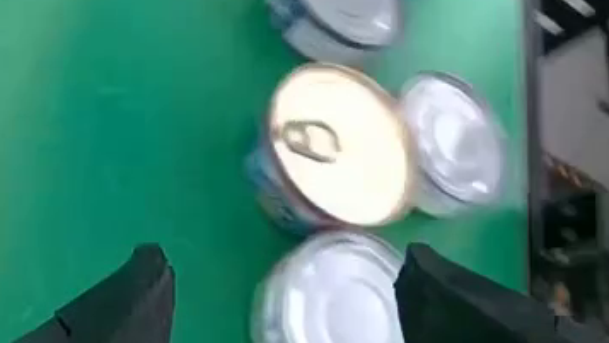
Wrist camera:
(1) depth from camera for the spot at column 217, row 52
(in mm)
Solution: The depth is 314 millimetres.
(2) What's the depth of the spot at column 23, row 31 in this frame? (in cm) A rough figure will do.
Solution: 25 centimetres, roughly.
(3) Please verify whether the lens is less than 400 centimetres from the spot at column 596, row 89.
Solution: yes
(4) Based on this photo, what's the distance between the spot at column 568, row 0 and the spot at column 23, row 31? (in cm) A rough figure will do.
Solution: Somewhere around 67 centimetres.
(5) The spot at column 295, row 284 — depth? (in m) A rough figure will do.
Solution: I'd say 0.25 metres.
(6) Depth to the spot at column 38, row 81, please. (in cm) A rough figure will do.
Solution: The camera is 25 centimetres from the spot at column 38, row 81.
